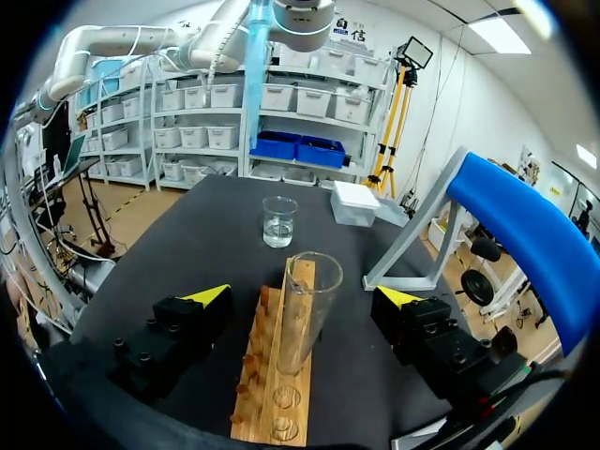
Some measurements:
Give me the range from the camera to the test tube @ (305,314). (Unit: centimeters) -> Approximately 7.0 centimeters
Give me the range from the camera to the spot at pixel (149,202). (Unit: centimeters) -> Approximately 172.6 centimeters
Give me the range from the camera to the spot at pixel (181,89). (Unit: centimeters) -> Approximately 138.7 centimeters
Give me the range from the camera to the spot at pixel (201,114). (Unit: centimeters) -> Approximately 187.4 centimeters
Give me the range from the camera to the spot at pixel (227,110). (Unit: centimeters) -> Approximately 150.6 centimeters
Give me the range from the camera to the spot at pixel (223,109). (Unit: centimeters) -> Approximately 150.1 centimeters
